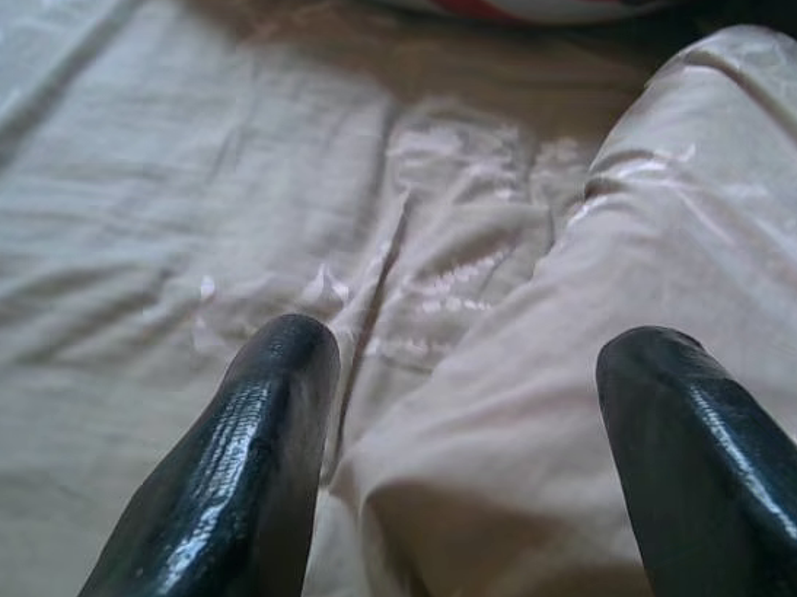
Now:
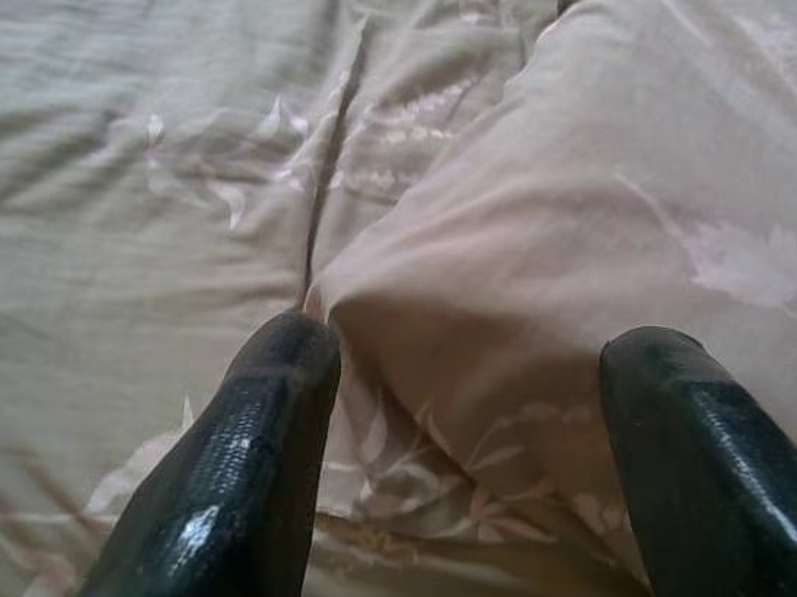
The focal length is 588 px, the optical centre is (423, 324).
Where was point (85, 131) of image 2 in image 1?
[141, 289]
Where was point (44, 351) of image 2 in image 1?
[71, 510]
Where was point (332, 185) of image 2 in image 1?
[369, 351]
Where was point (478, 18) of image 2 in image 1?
[510, 194]
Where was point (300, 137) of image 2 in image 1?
[341, 303]
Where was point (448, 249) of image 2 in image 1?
[485, 441]
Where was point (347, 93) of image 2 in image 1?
[387, 262]
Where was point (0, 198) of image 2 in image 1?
[54, 350]
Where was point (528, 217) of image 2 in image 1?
[564, 412]
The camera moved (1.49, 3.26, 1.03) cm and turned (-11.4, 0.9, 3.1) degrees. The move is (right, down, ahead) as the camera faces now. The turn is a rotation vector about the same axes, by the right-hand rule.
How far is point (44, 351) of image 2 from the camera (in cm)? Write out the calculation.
Match in image 1: (71, 510)
Lens distortion: small
With the camera's turn undone = (71, 510) rotated by (11.4, -0.9, -3.1) degrees = (81, 407)
Shift in y = 407 - 351 = 56 px
Pixels from centre = 407 - 324 = 83 px
Depth = (focal length · move down - pixels from centre · move ahead) / shift = (588 · 3.26 - 83 · 1.03) / 56 = (1916.88 - 85.49) / 56 = 1831.39 / 56 = 32.7 cm
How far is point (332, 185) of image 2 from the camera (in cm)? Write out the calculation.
Match in image 1: (369, 351)
Lens distortion: small
With the camera's turn undone = (369, 351) rotated by (11.4, -0.9, -3.1) degrees = (357, 236)
Shift in y = 236 - 185 = 51 px
Pixels from centre = 236 - 324 = -88 px
Depth = (focal length · move down - pixels from centre · move ahead) / shift = (588 · 3.26 - (-88) · 1.03) / 51 = (1916.88 - (-90.64)) / 51 = 2007.52 / 51 = 39.4 cm
